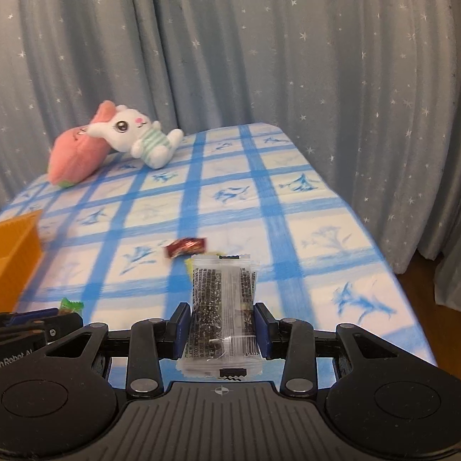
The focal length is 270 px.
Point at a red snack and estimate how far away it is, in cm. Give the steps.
Location: (187, 245)
Edge pixels: (165, 250), (205, 243)
Size in the image = sqrt((205 - 165)^2 + (250 - 243)^2) = 41 px
True size: about 4.9 cm
Depth = focal length * true size / size in the image = 270 * 4.9 / 41 = 32.3 cm
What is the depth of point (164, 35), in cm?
55.7
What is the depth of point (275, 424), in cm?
4.4
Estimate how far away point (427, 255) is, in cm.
109.1
